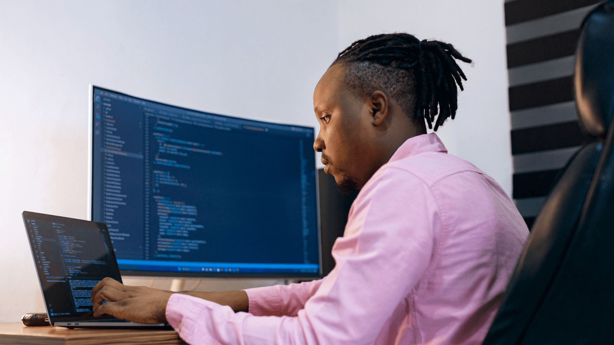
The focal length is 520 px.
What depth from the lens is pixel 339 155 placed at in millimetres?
986

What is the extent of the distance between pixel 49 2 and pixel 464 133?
4.65ft

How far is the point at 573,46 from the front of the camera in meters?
1.79

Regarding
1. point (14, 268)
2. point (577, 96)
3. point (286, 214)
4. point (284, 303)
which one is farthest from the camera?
point (286, 214)

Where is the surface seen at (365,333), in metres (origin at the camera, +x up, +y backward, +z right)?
(-0.20, -0.64, 0.07)

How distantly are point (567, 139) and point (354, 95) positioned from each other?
112cm

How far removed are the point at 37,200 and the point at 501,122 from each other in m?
1.50

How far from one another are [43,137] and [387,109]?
893mm

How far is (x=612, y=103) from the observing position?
0.50 metres

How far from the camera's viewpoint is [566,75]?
1783 mm

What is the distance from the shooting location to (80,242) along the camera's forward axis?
3.14 ft

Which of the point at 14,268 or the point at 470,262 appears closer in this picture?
the point at 470,262

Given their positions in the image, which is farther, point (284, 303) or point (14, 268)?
point (14, 268)

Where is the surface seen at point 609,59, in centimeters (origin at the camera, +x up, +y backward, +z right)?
(11, -51, 30)

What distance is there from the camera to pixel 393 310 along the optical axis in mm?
667

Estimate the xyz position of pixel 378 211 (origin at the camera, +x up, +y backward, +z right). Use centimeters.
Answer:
(-5, -69, 10)

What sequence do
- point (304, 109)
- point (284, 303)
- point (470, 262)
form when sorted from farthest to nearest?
point (304, 109) > point (284, 303) > point (470, 262)

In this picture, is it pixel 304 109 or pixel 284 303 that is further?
pixel 304 109

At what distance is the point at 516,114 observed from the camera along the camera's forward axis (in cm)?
184

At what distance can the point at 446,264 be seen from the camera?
71 cm

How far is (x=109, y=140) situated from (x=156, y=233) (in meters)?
0.25

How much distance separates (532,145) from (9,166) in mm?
1602

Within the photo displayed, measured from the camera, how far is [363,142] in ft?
3.12
